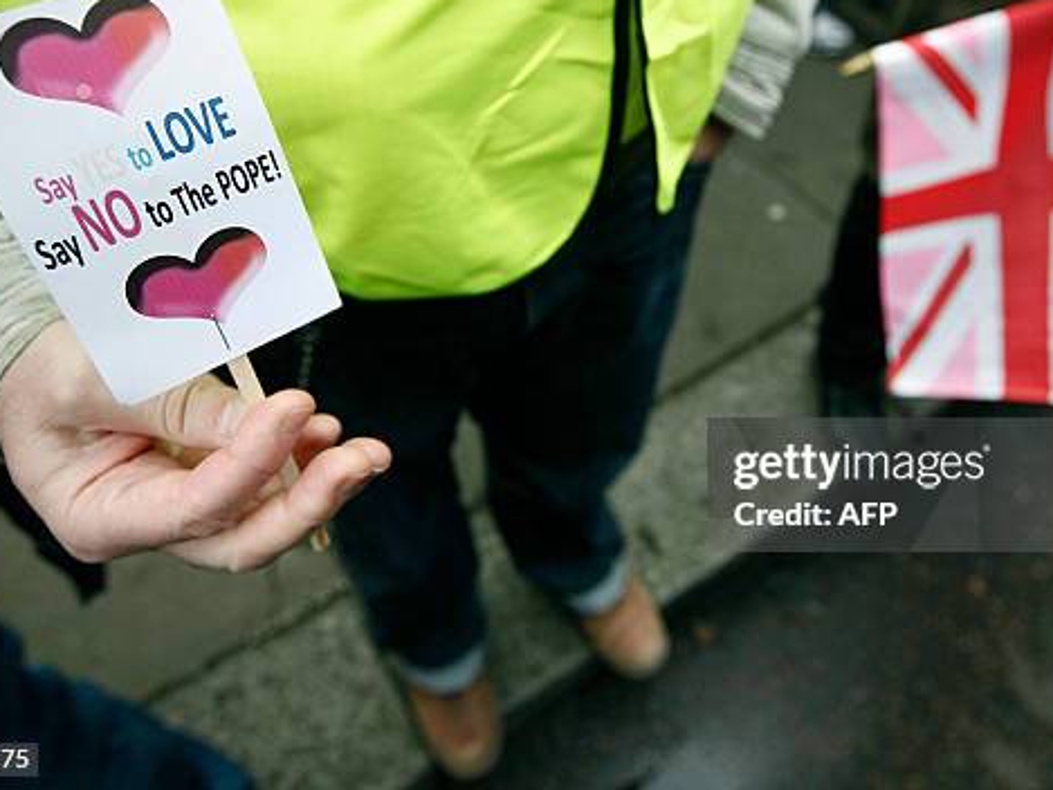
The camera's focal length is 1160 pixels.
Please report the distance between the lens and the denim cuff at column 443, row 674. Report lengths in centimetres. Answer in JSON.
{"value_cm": 179.6}
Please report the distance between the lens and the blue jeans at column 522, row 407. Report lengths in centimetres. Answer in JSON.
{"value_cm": 157.2}
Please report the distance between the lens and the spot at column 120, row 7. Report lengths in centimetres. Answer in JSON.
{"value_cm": 87.0}
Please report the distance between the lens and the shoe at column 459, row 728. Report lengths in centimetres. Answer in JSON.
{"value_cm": 186.9}
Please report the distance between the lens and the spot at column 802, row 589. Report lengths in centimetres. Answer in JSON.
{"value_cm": 218.6}
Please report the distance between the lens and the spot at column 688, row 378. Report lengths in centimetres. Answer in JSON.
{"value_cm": 246.8}
